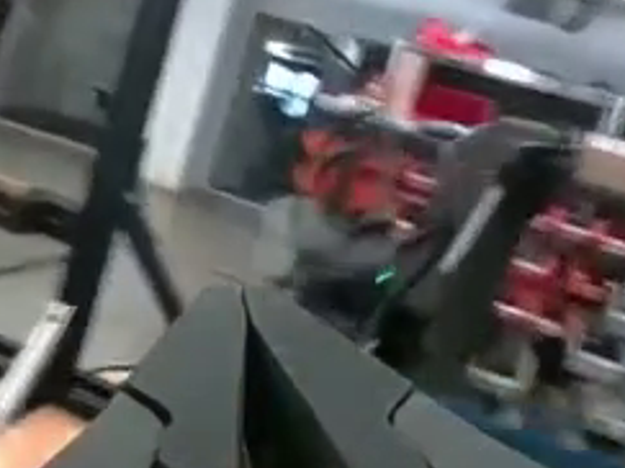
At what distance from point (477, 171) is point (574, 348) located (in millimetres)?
1436

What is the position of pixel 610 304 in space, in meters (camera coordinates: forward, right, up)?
(2.121, 0.677, -0.160)

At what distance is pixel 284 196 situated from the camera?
2844 mm

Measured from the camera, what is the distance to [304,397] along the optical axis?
0.248ft

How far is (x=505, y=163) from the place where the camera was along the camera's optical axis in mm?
763

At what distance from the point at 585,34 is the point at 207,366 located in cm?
472.4

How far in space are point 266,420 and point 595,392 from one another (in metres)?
2.11

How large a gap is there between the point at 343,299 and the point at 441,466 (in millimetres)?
514

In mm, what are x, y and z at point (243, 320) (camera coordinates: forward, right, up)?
(93, -8, -9)

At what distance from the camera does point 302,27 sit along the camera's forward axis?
463.7 cm

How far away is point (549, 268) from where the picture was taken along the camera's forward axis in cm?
214.2

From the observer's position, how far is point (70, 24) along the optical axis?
4.42m

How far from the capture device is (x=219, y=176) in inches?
186.65

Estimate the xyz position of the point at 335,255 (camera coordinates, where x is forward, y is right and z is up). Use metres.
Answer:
(0.574, 0.012, -0.014)

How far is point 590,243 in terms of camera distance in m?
2.14

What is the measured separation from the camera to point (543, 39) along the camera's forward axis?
4.52 meters
